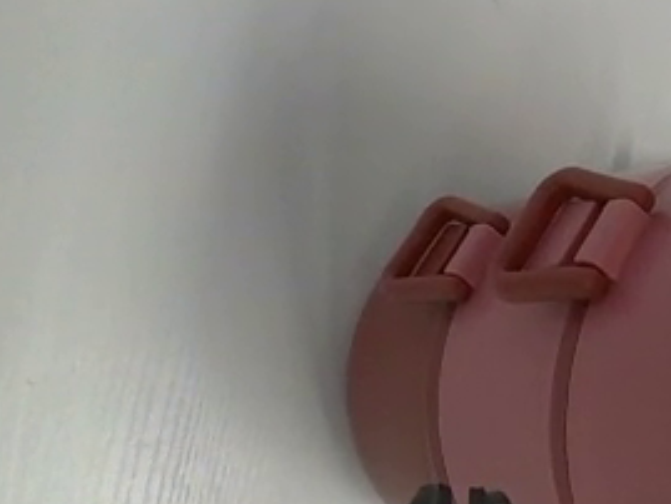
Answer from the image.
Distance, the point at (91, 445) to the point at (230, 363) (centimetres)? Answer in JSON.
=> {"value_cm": 5.6}
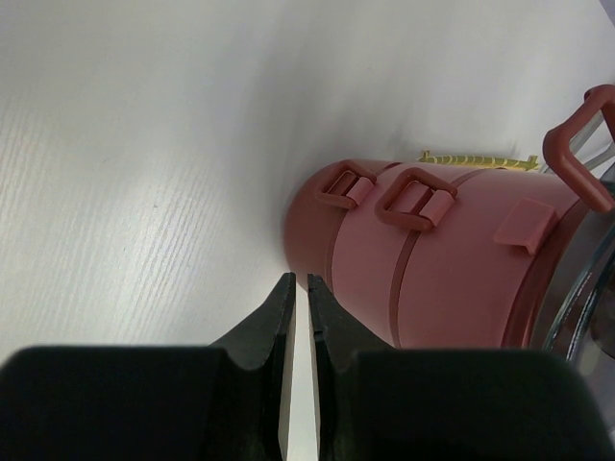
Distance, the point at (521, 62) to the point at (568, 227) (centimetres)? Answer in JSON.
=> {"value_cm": 42.1}
